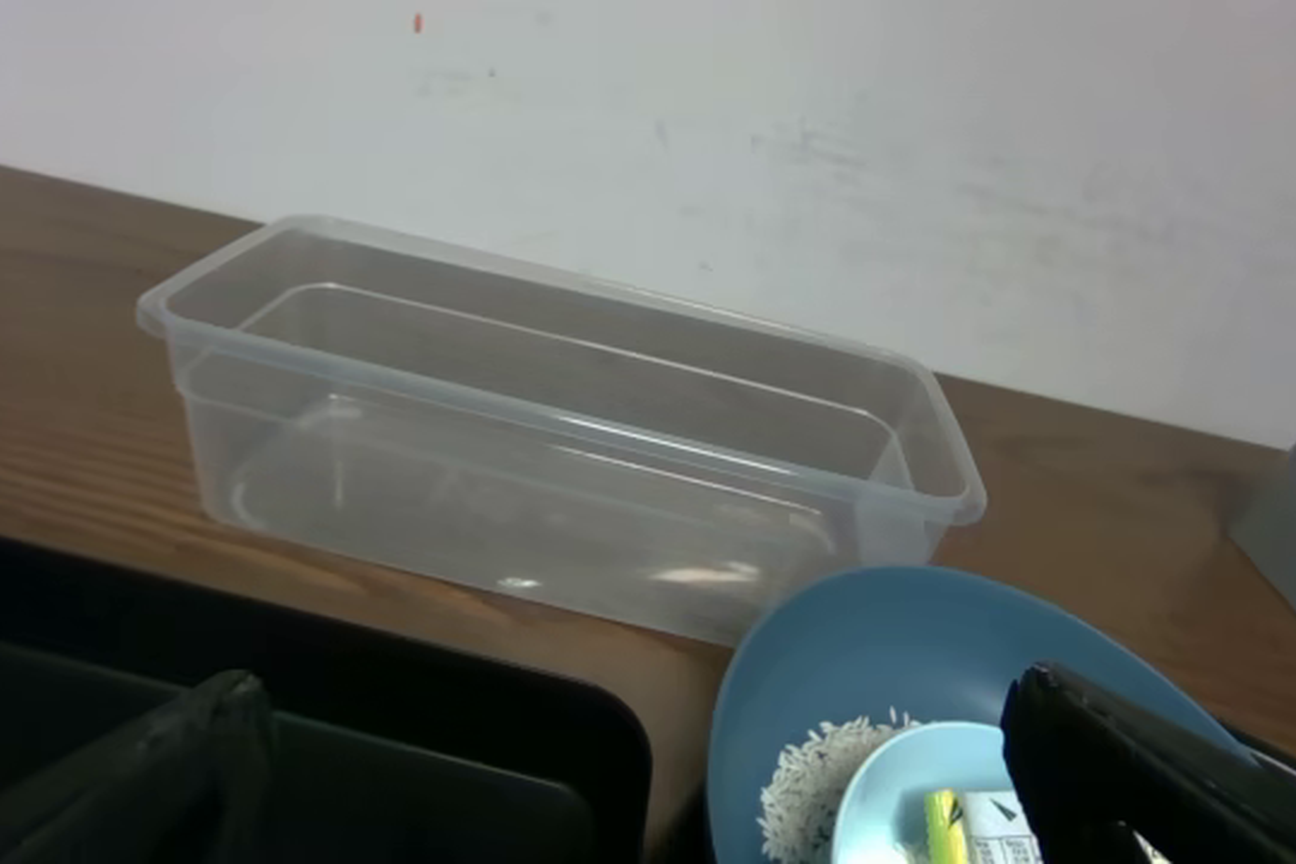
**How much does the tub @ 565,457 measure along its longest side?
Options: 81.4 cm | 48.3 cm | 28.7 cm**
28.7 cm

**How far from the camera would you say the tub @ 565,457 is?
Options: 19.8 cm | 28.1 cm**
28.1 cm

